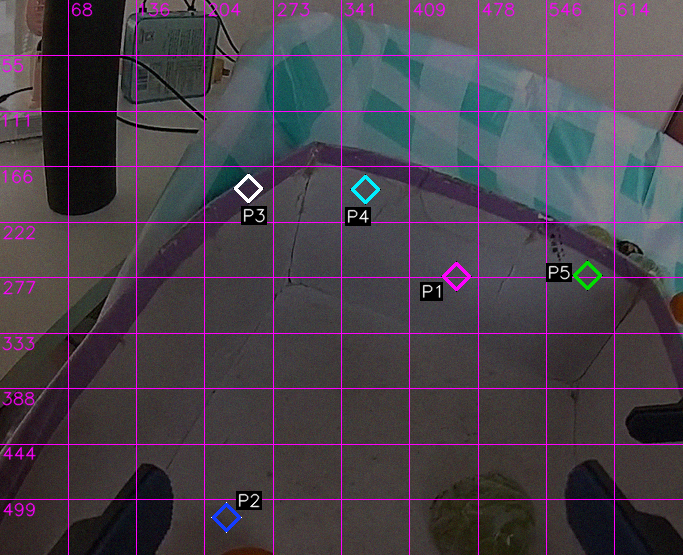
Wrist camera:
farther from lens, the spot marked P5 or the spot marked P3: The spot marked P5
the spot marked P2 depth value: 22.1 cm
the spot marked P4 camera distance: 31.6 cm
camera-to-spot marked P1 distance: 33.4 cm
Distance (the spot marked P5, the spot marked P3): 22.6 cm
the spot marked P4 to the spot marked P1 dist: 8.9 cm
